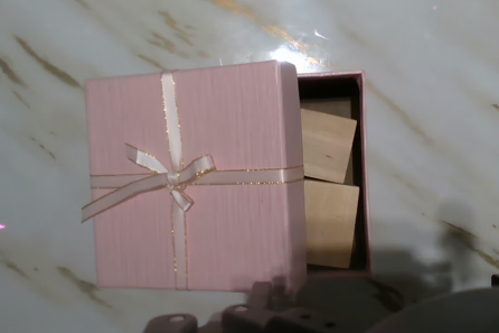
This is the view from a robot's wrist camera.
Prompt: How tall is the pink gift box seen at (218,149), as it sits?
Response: 4.2 inches.

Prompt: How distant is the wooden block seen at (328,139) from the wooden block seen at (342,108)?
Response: 2.2 inches.

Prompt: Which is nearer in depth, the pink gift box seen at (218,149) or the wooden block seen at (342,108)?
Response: The pink gift box.

